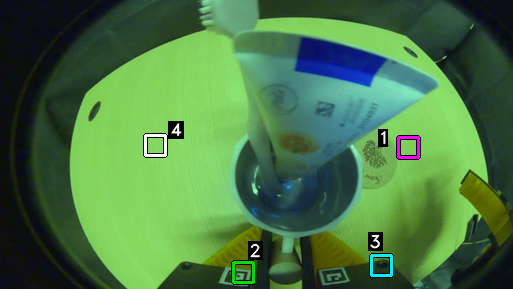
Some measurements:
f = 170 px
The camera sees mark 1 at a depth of 0.184 meters.
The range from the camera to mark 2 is 0.064 meters.
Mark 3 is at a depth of 0.047 meters.
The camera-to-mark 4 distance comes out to 0.213 meters.
